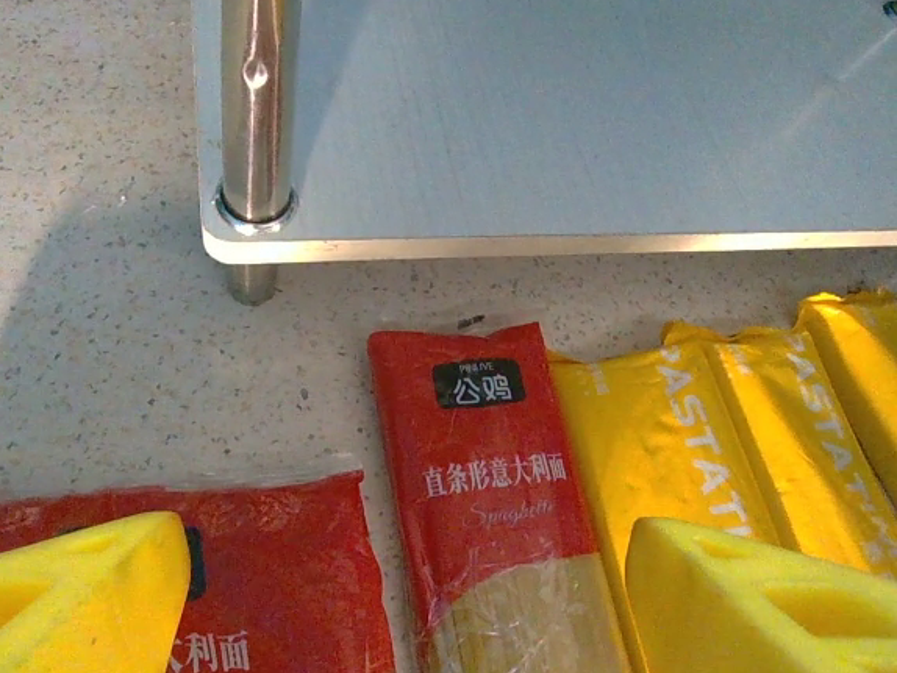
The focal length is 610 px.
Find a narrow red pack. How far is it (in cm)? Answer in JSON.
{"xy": [499, 498], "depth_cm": 24.0}
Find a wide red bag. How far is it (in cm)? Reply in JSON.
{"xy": [233, 592], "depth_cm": 20.2}
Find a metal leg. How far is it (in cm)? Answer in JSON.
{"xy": [253, 92], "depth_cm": 17.5}
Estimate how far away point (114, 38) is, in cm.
33.8
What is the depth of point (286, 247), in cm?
23.4
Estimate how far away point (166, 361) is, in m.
0.263
